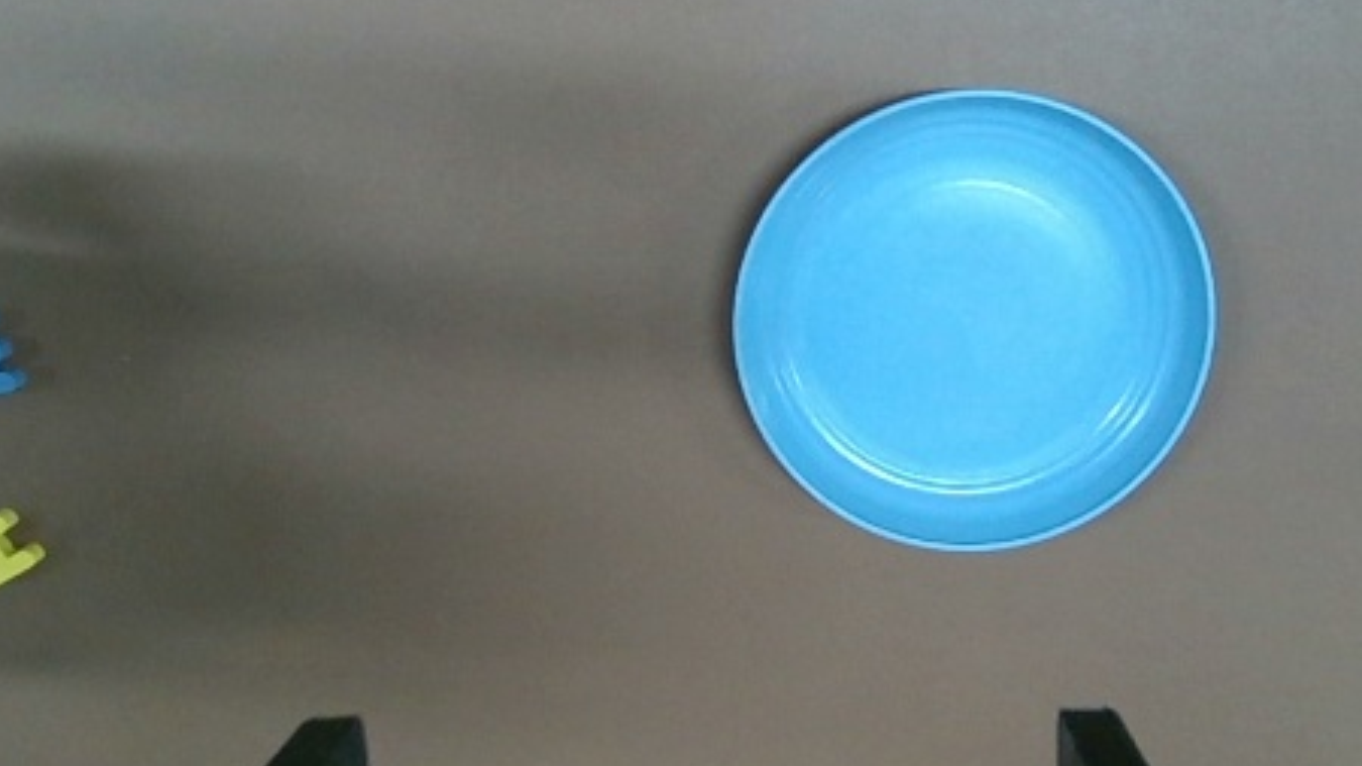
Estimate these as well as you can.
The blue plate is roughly 0.197 m across.
